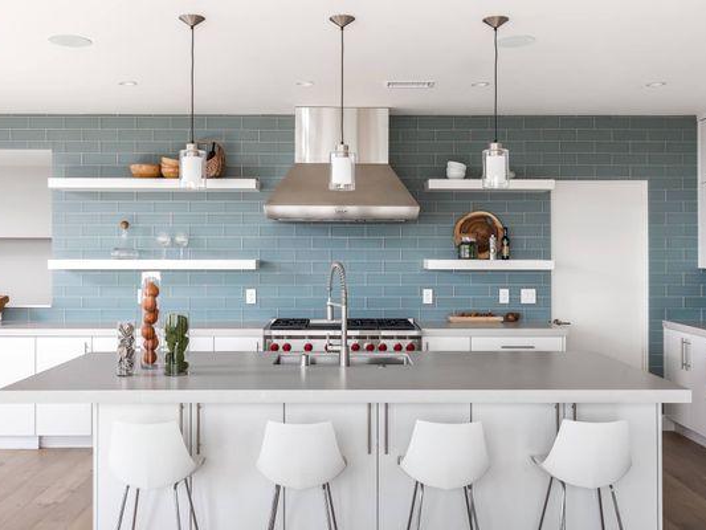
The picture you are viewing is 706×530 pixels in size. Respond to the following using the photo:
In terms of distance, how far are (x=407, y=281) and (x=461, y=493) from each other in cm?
256

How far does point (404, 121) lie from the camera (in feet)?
17.5

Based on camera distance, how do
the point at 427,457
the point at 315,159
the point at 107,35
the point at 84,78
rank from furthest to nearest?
the point at 315,159
the point at 84,78
the point at 107,35
the point at 427,457

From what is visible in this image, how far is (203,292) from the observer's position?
17.5 ft

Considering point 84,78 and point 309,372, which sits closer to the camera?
point 309,372

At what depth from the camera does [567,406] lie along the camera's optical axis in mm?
2925

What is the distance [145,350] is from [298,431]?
3.21 ft

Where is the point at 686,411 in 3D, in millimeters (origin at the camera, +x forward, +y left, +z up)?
(5011, -2407, -1056)

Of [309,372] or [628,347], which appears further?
[628,347]

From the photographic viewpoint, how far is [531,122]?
17.6 feet

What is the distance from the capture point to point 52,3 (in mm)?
2991

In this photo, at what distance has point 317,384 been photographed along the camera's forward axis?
9.16 ft

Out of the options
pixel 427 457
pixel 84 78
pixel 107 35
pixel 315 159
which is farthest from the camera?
pixel 315 159

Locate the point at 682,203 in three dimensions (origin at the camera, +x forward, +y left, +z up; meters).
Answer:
(5.38, -2.55, 0.48)

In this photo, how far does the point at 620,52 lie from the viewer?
12.3 ft

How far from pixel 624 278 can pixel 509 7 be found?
3.02m

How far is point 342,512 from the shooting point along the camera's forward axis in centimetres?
292

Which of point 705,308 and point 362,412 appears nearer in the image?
point 362,412

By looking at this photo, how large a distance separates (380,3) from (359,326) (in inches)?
92.1

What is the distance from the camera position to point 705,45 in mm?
3626

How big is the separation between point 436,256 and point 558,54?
1.97 m

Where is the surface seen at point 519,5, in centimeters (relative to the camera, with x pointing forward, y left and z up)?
(306, -74, 115)

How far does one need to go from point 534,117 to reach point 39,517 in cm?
431
